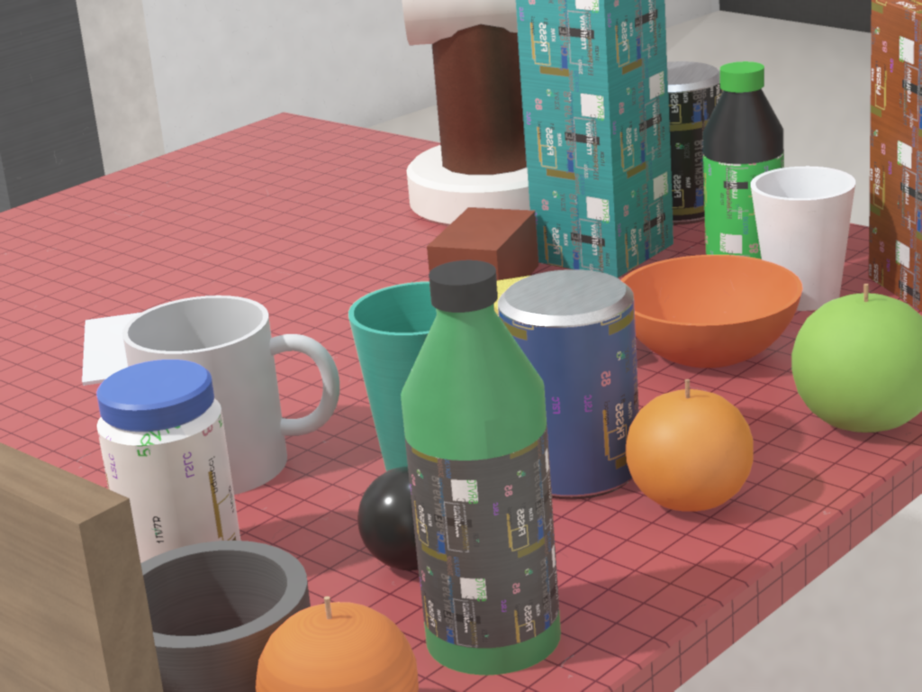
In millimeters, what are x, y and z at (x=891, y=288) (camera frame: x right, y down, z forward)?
(292, -39, 1222)

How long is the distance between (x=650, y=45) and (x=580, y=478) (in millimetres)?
402

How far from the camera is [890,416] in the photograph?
1.009 metres

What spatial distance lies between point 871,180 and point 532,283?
33.6 cm

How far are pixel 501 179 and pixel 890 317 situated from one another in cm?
46.1

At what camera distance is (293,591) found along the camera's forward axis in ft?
2.745

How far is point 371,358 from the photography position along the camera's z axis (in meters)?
0.991

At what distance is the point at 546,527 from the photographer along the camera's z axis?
835 mm

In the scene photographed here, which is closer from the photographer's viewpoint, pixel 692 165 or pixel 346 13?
pixel 692 165

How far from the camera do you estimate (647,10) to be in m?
1.252

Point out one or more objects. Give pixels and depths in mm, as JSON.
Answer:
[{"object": "jar", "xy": [167, 454], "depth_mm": 896}, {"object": "bottle", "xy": [480, 484], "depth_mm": 805}]

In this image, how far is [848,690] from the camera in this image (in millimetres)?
1925

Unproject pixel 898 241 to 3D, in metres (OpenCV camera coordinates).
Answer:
(0.291, -0.069, 1.202)

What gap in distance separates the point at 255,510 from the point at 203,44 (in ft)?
9.020

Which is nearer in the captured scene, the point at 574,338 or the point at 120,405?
the point at 120,405

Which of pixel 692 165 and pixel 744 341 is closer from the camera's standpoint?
pixel 744 341

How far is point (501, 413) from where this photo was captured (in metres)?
0.795

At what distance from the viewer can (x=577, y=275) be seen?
3.289 feet
